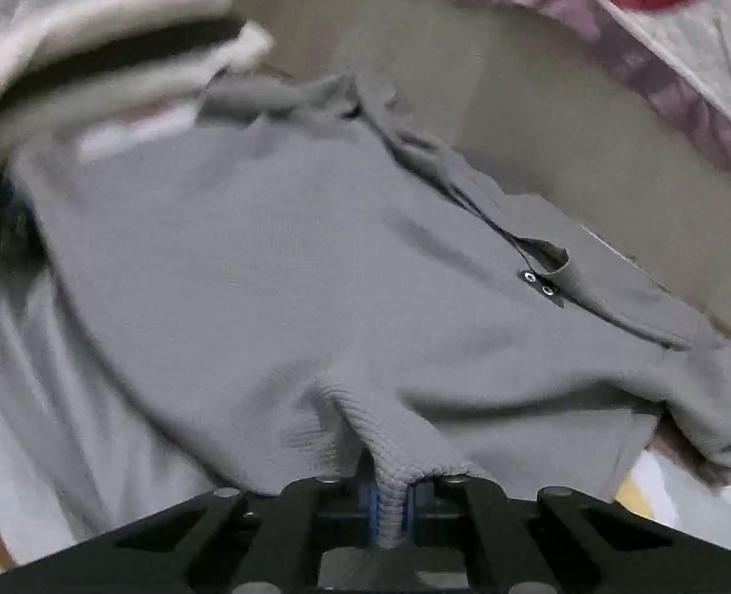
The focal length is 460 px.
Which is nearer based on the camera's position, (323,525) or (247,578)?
(247,578)

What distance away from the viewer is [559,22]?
0.386 meters

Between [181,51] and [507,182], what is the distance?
1.381 feet

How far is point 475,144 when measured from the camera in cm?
50.9

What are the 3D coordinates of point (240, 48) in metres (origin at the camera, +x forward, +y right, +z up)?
(0.534, -0.165, 0.329)

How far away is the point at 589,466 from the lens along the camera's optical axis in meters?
0.232

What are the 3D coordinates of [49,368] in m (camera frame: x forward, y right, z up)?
(0.188, -0.155, -0.030)

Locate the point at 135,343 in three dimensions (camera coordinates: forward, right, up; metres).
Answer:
(0.199, -0.108, -0.019)

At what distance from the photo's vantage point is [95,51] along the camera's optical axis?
0.399 m

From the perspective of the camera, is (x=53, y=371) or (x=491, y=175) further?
(x=491, y=175)

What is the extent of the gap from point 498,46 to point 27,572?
0.539 meters

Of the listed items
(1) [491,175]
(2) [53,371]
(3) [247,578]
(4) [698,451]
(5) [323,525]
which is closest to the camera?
(3) [247,578]

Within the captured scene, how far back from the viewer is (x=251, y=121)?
0.443 m

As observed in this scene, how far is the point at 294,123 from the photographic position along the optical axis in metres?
0.457

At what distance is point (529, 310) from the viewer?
31.0 centimetres

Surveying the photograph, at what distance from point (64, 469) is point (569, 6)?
50.4 centimetres

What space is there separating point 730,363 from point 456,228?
0.835 ft

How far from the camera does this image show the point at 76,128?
1.334ft

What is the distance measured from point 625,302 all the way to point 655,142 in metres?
0.178

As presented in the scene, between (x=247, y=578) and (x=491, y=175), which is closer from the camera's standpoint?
(x=247, y=578)

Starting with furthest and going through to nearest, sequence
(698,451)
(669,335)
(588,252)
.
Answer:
(588,252) > (669,335) > (698,451)

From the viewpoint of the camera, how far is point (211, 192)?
1.118 ft

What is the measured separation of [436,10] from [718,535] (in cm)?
56.7
